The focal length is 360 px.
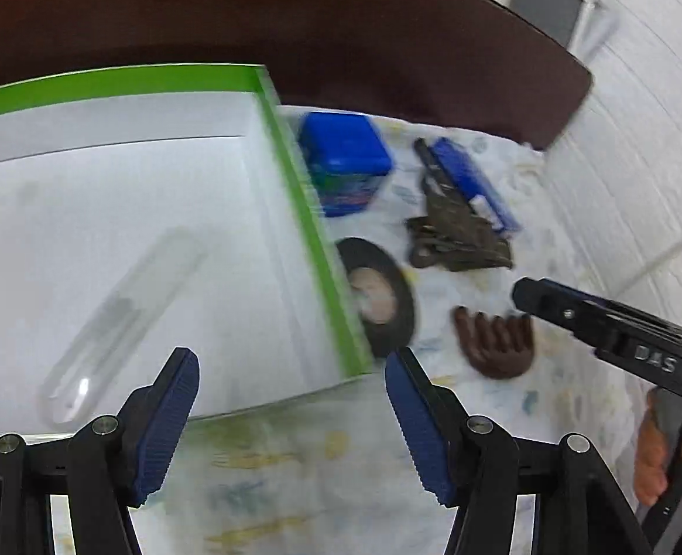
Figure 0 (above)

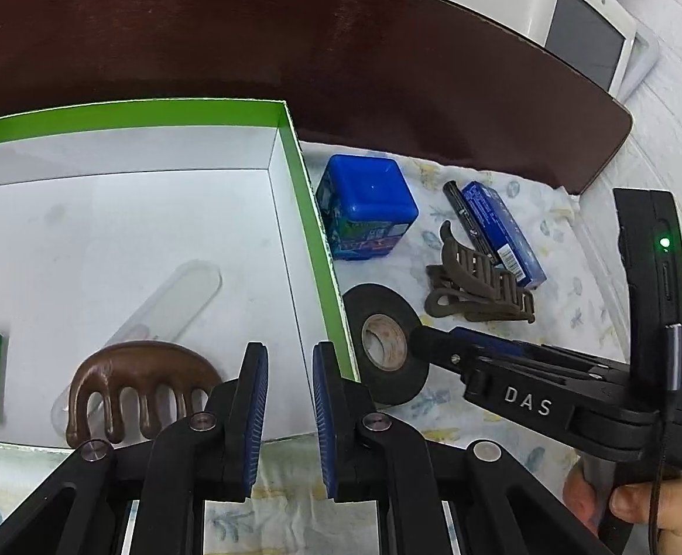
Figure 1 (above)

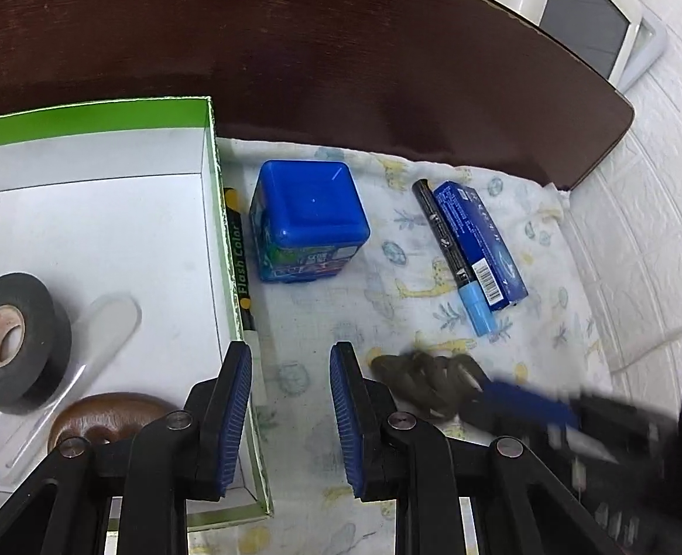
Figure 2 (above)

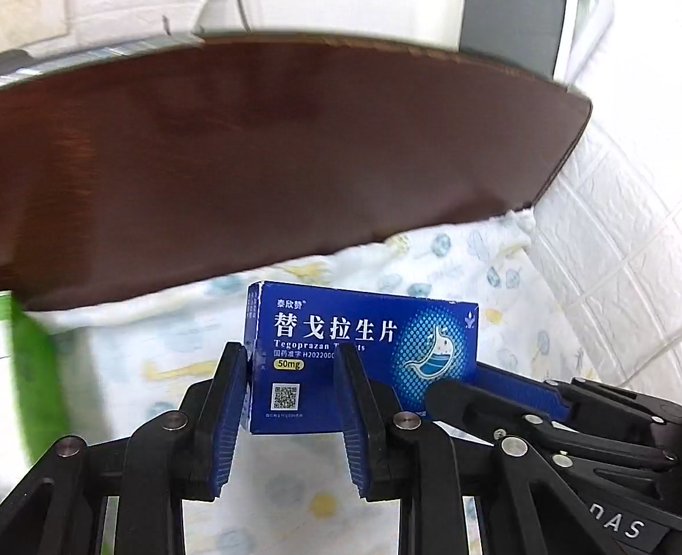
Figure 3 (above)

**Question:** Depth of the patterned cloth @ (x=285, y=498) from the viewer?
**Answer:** 7.0 inches

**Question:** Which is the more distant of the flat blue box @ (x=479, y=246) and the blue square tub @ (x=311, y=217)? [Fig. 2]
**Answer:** the flat blue box

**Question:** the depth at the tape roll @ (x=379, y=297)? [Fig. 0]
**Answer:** 8.9 inches

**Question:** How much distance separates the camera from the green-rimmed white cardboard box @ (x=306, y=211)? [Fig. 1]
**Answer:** 7.7 inches

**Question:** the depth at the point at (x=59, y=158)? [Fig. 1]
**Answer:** 7.7 inches

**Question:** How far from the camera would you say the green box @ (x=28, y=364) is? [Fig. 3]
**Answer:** 4.9 inches

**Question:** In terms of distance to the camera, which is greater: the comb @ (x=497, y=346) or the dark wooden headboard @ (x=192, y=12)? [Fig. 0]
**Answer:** the comb

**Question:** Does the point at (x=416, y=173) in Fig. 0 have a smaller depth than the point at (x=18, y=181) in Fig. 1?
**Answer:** no

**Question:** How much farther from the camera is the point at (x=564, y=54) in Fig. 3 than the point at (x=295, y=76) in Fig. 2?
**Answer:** 3.0 inches

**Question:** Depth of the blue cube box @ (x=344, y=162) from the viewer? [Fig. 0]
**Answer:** 8.4 inches

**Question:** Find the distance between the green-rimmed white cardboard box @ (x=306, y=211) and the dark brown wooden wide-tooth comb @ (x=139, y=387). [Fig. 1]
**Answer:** 5.1 inches

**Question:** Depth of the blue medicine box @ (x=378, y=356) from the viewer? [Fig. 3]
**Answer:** 5.6 inches

